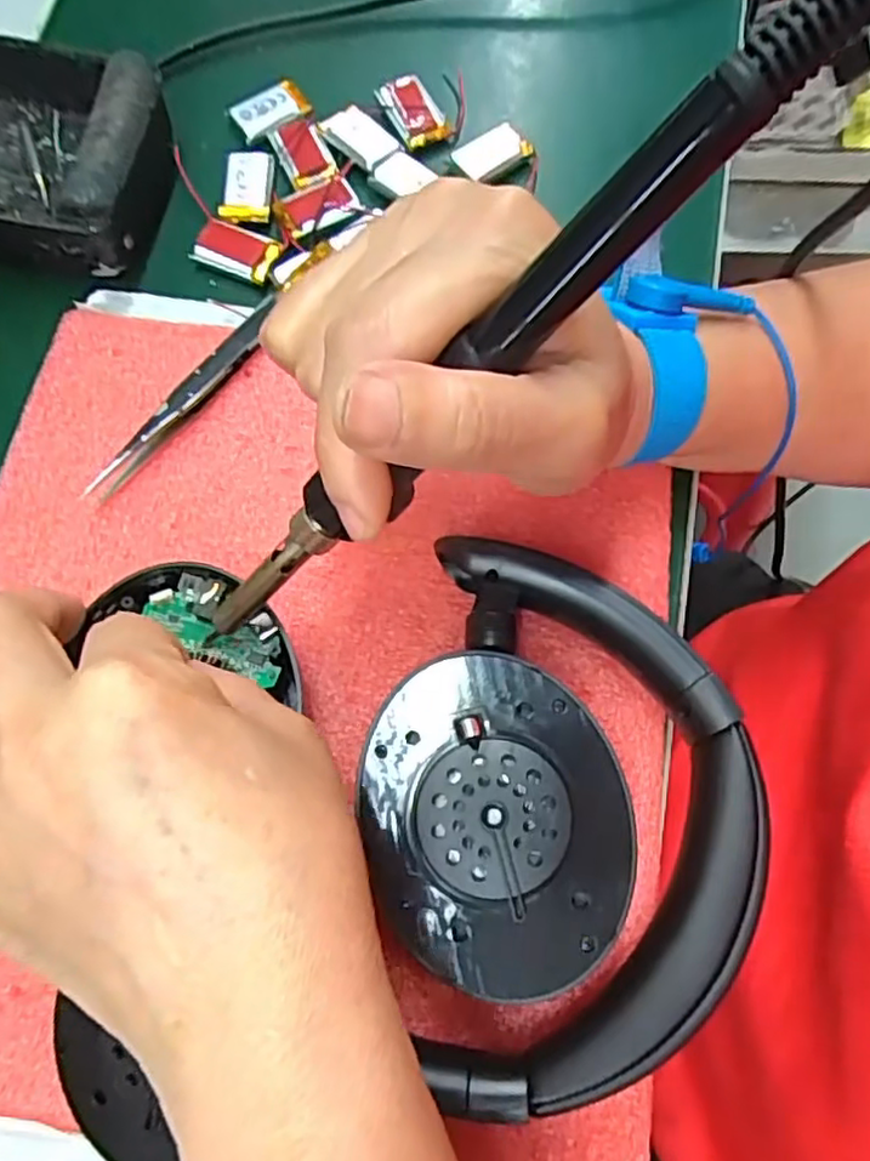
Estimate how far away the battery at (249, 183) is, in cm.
30.5
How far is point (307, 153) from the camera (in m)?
0.31
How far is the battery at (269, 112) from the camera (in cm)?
31.9
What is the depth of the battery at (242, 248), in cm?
29.8
